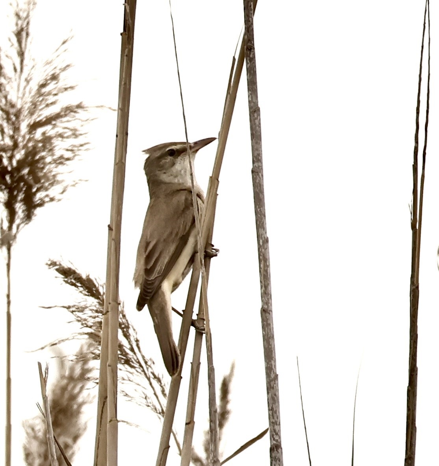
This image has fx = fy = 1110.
How far from the camera would you say the bird @ (166, 238) is? In centimetres, please. Reply in plain English. Somewhere near 79.2 cm.
Estimate the distance between the camera and the point at (178, 224). In centimetres, please. Reply in plain English. 80.3 cm, roughly.
Out of the point at (105, 375) and the point at (160, 232), which is closer in? Reply in plain English. The point at (105, 375) is nearer.
From where this photo was taken, how far away is the point at (172, 237)? In centimetres, please. Reply in plain English. That's 79.2 cm.
How far apart are the point at (172, 237) and the bird @ (166, 238) in real space, point to point? In centimetres, please. Reply in plain English. About 0.4 cm, straight-line.
